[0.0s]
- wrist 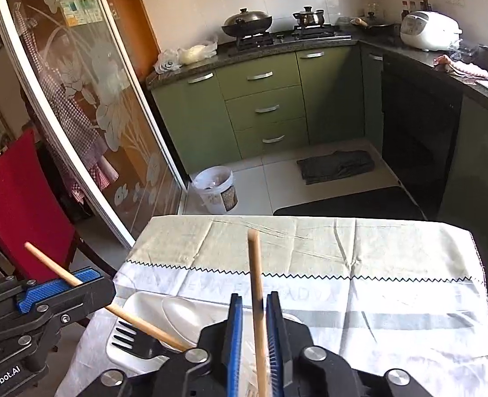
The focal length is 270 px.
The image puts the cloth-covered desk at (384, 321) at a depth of 0.271 metres.
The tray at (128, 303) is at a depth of 0.197 metres.
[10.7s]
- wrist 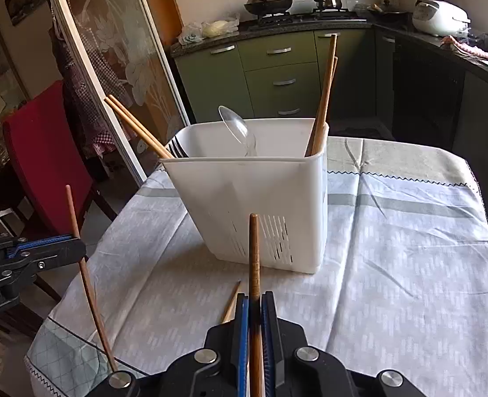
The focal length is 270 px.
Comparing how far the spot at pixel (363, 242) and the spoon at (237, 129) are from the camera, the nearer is the spoon at (237, 129).
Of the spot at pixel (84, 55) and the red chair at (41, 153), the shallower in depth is the spot at pixel (84, 55).
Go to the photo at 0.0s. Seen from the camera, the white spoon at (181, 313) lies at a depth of 0.188 metres.
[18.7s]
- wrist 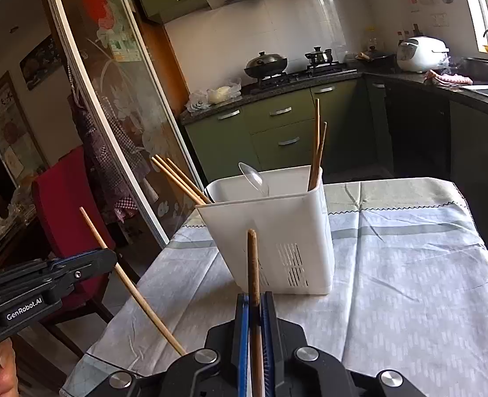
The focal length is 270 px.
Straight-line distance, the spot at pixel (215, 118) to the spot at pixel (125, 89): 0.715 metres.
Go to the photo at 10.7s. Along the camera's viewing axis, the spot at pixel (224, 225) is 0.272 metres out.
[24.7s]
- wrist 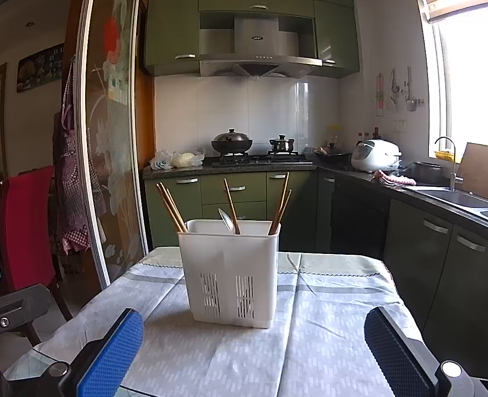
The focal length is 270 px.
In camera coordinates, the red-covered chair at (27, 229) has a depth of 0.878 metres.
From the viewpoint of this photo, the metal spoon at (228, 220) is 0.402 metres away.
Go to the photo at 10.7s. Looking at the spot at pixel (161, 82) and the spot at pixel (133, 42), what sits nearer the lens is the spot at pixel (133, 42).
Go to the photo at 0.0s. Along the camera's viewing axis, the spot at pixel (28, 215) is 0.819 metres out.
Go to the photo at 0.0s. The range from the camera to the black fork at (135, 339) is 0.178 metres.
